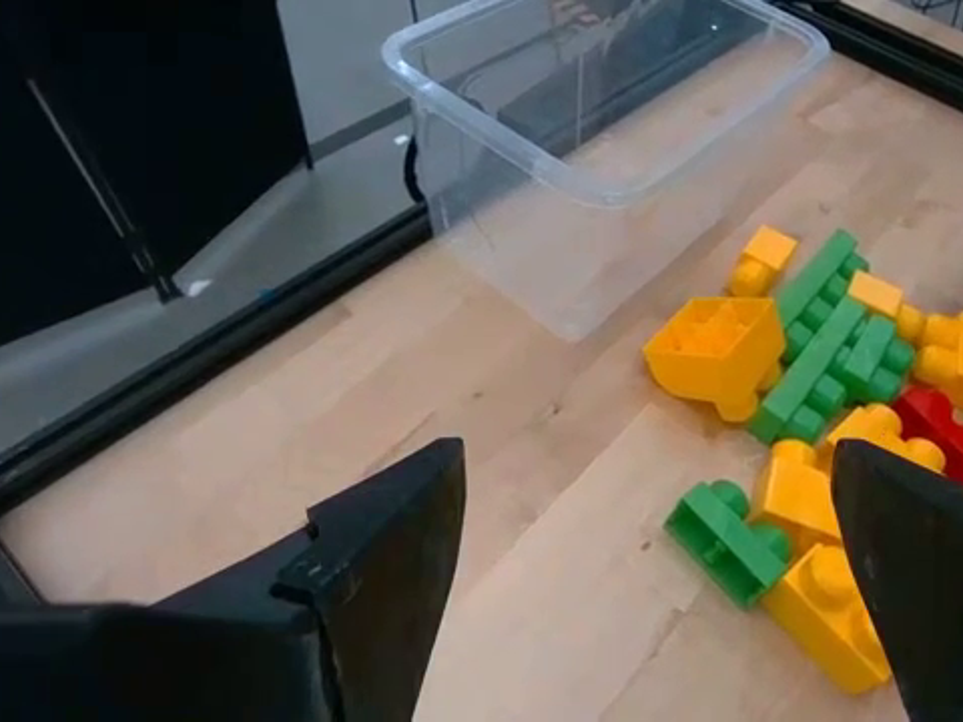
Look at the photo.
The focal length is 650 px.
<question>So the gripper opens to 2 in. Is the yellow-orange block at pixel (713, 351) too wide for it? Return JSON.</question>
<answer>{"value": true}</answer>
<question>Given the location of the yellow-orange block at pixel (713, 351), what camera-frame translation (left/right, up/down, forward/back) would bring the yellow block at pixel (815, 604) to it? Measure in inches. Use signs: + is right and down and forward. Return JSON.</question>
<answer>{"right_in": -1.3, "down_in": -5.0, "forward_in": 3.1}</answer>
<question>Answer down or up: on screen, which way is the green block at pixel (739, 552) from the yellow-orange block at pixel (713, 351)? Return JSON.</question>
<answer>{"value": "down"}</answer>
